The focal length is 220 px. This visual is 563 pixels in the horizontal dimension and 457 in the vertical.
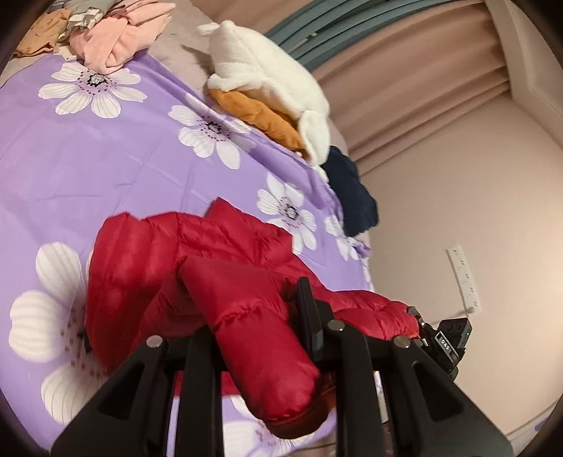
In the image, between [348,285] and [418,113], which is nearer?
[348,285]

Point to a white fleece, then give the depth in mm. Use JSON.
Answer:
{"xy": [271, 77], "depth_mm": 443}

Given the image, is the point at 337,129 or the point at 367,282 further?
the point at 337,129

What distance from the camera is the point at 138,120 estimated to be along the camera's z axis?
30.1 cm

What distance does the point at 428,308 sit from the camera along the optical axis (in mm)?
909

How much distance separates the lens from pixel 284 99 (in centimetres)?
49.5

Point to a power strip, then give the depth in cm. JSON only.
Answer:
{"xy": [465, 278], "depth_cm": 81.8}

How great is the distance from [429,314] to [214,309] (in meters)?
1.220

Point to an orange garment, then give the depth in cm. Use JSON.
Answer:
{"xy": [260, 120], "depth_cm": 49.7}

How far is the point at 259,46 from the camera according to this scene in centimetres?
38.8

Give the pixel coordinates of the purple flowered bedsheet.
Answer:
(88, 148)

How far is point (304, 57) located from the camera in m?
0.938

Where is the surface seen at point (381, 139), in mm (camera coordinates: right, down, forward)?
(734, -663, 1384)

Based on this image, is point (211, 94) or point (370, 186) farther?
point (370, 186)

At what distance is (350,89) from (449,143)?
2.777 ft

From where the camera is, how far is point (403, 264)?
113.3 cm

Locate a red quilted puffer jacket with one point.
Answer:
[183, 253]

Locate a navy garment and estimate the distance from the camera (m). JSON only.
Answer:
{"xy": [352, 190], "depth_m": 0.728}

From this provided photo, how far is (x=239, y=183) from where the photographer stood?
46.8cm

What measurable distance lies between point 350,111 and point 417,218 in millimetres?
817

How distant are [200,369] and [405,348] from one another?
0.246ft

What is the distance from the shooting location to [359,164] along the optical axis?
157.5 cm

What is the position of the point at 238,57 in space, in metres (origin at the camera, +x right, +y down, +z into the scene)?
(-0.104, -0.404, 0.382)
